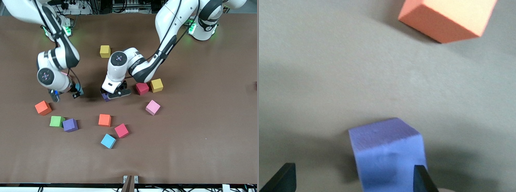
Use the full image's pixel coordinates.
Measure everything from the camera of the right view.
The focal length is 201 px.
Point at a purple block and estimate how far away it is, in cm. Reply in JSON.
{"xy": [387, 169], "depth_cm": 16.1}
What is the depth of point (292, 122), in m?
0.206
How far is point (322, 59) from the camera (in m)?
0.202
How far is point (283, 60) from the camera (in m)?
0.196
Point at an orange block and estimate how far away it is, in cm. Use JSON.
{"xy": [454, 4], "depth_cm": 15.7}
